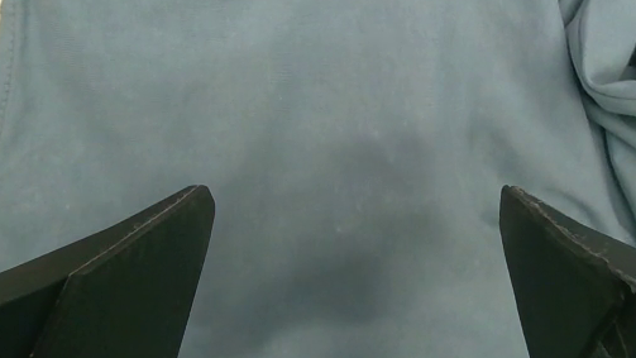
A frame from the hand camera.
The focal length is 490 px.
In a straight line, how far is the cloth at (354, 29) from the fingertips? Report lengths in cm. Format: JSON
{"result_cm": 8.3}
